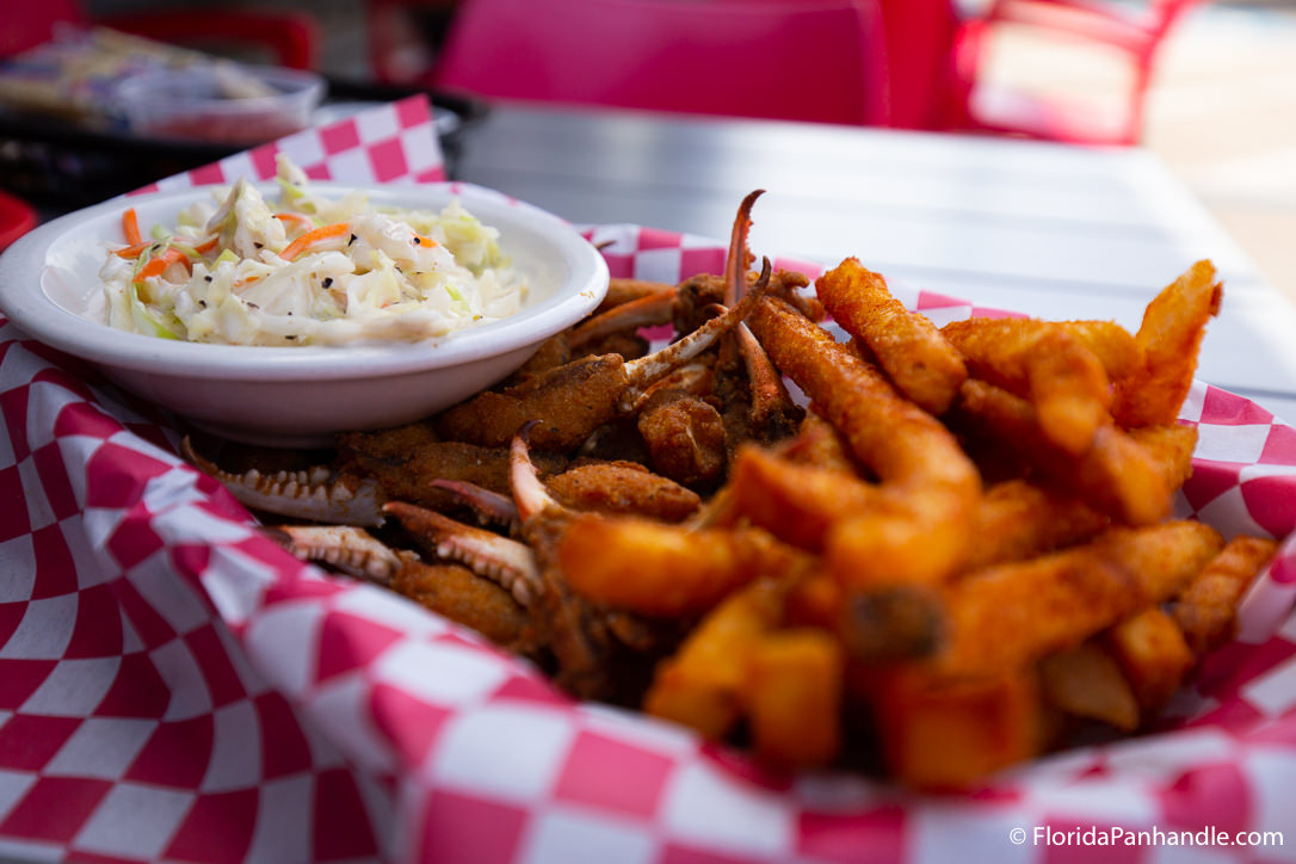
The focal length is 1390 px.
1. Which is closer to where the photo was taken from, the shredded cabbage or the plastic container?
The shredded cabbage.
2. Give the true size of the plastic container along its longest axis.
Around 0.068 metres.
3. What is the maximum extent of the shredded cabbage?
Around 0.079 metres.
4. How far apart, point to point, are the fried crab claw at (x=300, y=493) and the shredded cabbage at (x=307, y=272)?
Around 0.043 metres.
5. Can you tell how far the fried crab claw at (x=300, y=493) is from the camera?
Around 0.243 metres.
